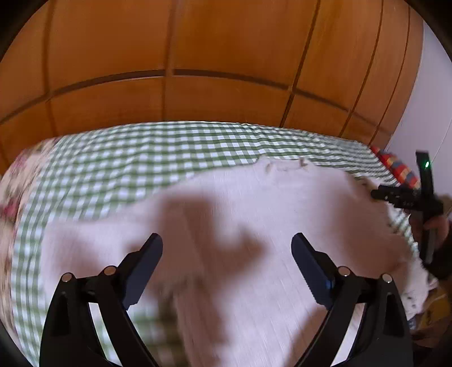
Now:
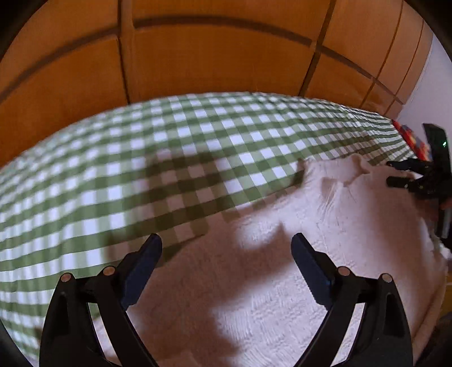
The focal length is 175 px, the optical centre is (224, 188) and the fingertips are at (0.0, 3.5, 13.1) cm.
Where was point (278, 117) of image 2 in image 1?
[252, 136]
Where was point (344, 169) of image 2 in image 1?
[290, 165]
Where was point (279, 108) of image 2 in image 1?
[254, 132]
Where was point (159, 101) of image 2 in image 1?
[184, 122]
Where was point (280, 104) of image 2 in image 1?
[257, 130]
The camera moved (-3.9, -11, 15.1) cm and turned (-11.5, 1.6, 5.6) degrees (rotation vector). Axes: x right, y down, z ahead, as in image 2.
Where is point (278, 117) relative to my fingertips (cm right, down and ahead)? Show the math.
Same point in image 1: (252, 136)
Lens distortion: too large to triangulate
Depth by eye ≈ 23.9 cm
Right of the camera ≈ 8.2 cm
Down from the camera ≈ -10.8 cm
Offset = (right, down, depth) − fingertips = (8.2, -10.8, 23.9) − (0.0, 3.5, 13.1) = (8.2, -14.3, 10.8) cm
Between the fingers? no
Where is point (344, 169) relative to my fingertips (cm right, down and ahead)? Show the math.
Same point in image 1: (290, 165)
Lens distortion: too large to triangulate
Depth by eye ≈ 19.4 cm
Right of the camera ≈ 16.2 cm
Down from the camera ≈ -2.5 cm
Offset = (right, down, depth) − fingertips = (16.2, -2.5, 19.4) − (0.0, 3.5, 13.1) = (16.2, -6.0, 6.3) cm
Between the fingers? no
